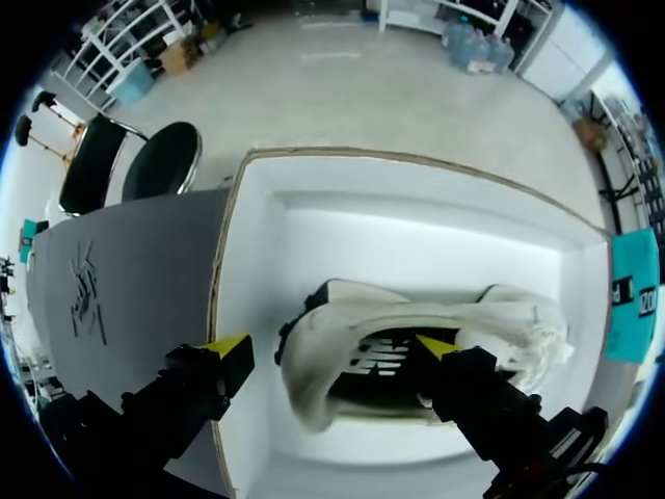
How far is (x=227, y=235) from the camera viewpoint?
0.108 meters

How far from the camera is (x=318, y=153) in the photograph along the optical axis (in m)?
0.109

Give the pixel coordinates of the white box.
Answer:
(436, 224)

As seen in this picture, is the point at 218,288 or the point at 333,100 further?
the point at 333,100

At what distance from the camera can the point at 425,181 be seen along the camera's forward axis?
12.2 cm

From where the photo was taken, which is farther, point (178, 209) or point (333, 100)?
point (333, 100)

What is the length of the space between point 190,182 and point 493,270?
2.151 feet

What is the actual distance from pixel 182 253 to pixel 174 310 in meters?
0.068

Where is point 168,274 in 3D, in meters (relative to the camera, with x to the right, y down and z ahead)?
(-0.195, 0.022, 0.206)

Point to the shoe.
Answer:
(312,374)

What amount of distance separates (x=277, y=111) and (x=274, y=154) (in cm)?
68.4

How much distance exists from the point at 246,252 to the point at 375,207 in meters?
0.114

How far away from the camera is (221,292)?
0.107 m

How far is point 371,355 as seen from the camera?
0.146m

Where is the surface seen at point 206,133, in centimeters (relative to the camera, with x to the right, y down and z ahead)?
(-48.1, -46.2, 63.2)

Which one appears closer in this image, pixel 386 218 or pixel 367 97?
pixel 386 218

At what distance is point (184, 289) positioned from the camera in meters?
0.202

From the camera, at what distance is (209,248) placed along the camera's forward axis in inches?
8.15

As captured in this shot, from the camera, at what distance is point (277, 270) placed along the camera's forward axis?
194 mm
